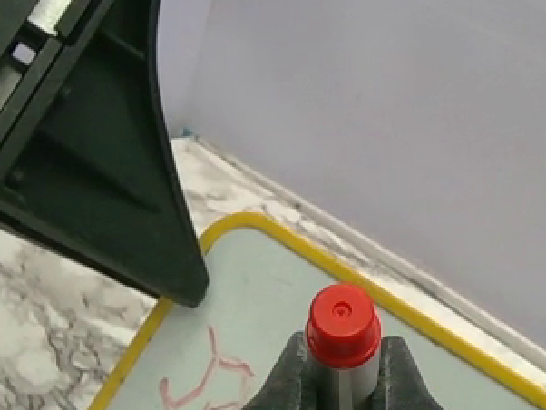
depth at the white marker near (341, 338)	9 cm
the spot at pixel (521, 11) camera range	62 cm
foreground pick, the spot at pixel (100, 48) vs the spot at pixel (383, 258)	the spot at pixel (100, 48)
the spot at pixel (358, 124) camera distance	74 cm
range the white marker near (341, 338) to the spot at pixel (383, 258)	64 cm
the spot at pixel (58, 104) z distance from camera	23 cm
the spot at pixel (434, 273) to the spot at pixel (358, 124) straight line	17 cm
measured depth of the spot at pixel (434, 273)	71 cm
